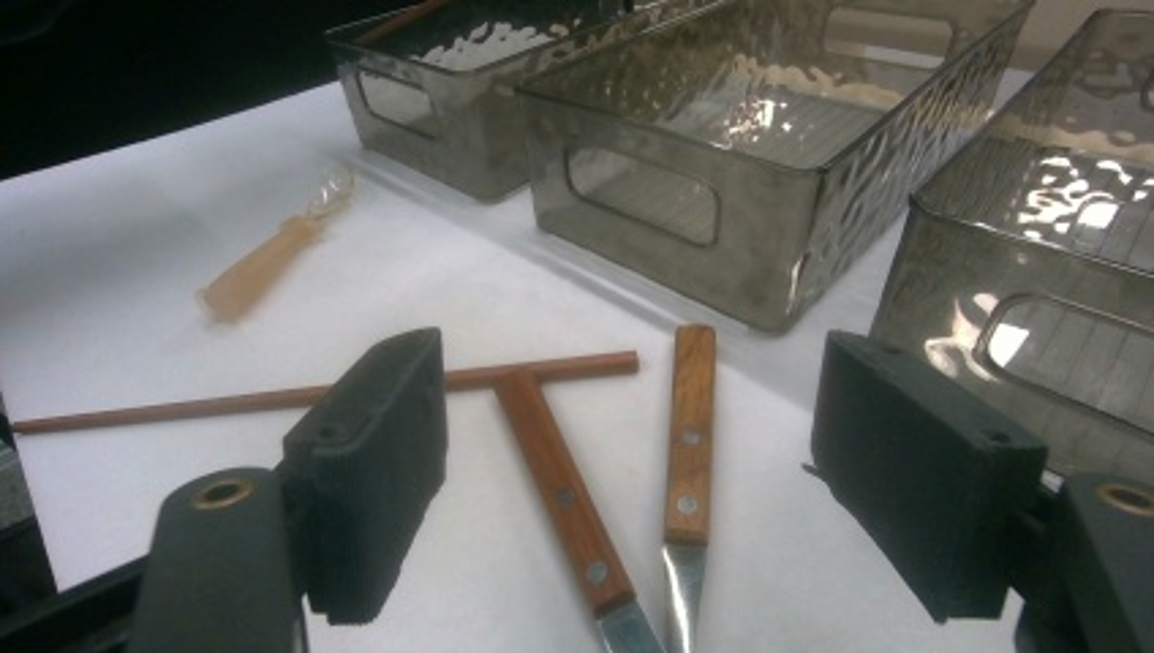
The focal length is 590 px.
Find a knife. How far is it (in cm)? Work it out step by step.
Pixel: (594, 564)
Edge pixels: (556, 526), (595, 508)
Size in the image = sqrt((595 - 556)**2 + (526 - 508)**2) = 43 px
Physical size ~ 1.3 cm
Distance = focal length * physical size / size in the image = 590 * 1.3 / 43 = 17.8 cm
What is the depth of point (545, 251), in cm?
31.0
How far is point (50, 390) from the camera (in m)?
0.26
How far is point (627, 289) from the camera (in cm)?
28.0
